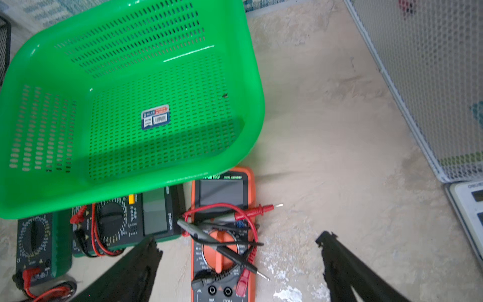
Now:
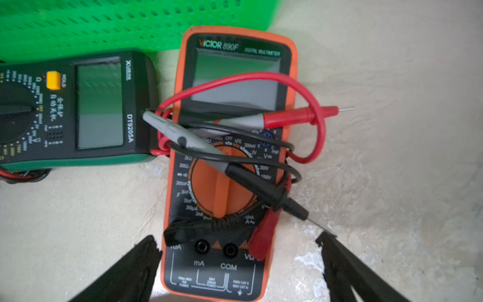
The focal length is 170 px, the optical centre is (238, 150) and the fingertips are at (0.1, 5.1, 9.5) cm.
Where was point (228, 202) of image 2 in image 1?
[222, 263]
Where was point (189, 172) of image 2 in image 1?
[201, 247]
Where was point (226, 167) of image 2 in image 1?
[216, 248]
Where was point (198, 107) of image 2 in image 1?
[203, 210]
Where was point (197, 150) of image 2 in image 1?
[202, 240]
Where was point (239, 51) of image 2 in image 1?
[221, 179]
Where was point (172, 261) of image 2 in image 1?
[197, 299]
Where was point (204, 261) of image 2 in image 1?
[214, 298]
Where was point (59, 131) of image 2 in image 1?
[135, 227]
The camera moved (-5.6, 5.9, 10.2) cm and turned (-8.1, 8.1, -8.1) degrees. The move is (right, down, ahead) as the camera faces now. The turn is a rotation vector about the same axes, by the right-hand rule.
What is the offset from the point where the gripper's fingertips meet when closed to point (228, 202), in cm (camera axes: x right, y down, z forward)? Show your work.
Match in image 1: (222, 263)
Lens distortion: small
Corrected for the turn = (222, 263) rotated by (8.1, -8.1, 8.1) degrees = (186, 229)
Shift in x = 186 − 228 = -42 px
Pixels from centre = 186 − 238 = -52 px
Depth = (focal length × move right − pixels from centre × move ahead) ÷ shift = (170 × (-5.6) − (-52) × 10.2) ÷ (-42) = (-952 − (-530.4)) ÷ (-42) = -421.6 ÷ (-42) = 10.0 cm
Right of the camera ≈ -0.6 cm
Down from the camera ≈ 2.9 cm
From the fingertips = (right, down, depth) − fingertips = (-0.6, 2.9, 10.0) − (0.1, 5.1, 9.5) = (-0.7, -2.2, 0.5) cm
Is that point where the fingertips would close? maybe
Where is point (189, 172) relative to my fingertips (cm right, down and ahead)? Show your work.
Match in image 1: (201, 247)
Lens distortion: small, but non-square pixels can throw off triangulation
Depth by eye ≈ 11.4 cm
Right of the camera = (x − centre x) × depth ÷ focal length = (189 − 238) × 11.4 ÷ 170 = -3.3 cm
Down from the camera = (y − centre y) × depth ÷ focal length = (172 − 150) × 11.4 ÷ 170 = 1.5 cm
From the fingertips = (right, down, depth) − fingertips = (-3.3, 1.5, 11.4) − (0.1, 5.1, 9.5) = (-3.4, -3.6, 1.9) cm
Is that point where the fingertips would close? no
